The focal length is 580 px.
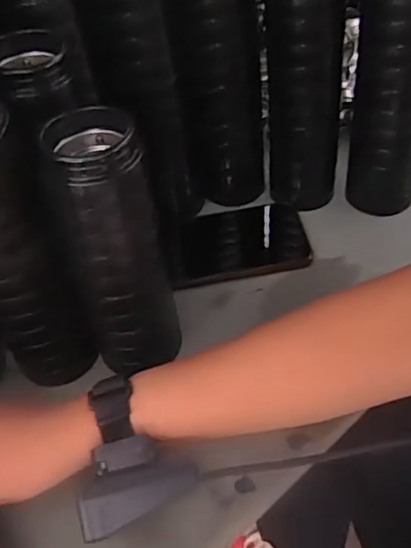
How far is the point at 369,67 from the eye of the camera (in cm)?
43.7

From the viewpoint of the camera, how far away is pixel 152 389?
358 mm

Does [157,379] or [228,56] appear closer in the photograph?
[157,379]

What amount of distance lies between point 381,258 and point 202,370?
0.23 metres

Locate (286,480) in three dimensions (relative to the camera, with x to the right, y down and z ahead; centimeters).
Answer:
(5.5, 14.0, 40.5)

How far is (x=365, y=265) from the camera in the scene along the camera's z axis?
0.51m

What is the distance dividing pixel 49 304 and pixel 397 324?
217 mm

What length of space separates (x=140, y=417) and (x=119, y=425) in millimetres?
13

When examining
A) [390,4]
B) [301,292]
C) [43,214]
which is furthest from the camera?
[301,292]

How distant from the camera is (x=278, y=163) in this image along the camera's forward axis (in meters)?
0.53

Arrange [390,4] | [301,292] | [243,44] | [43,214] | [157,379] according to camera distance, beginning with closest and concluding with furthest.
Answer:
[43,214], [157,379], [390,4], [243,44], [301,292]

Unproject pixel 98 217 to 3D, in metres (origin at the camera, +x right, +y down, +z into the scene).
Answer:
(-0.063, -0.033, 0.338)

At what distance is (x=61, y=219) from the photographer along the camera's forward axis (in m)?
0.33

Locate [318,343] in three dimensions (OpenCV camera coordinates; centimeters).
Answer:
(6.8, 4.1, 35.0)

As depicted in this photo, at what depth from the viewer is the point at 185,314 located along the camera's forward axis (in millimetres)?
482

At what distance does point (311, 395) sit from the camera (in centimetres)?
35.3

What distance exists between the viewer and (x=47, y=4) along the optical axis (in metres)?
0.39

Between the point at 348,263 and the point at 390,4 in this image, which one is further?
the point at 348,263

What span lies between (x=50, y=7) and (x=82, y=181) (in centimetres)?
16.2

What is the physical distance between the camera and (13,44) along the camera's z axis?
37.4cm

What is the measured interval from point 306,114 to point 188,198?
0.441 feet

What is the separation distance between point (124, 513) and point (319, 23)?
360 millimetres

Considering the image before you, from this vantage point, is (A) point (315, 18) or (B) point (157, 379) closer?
(B) point (157, 379)
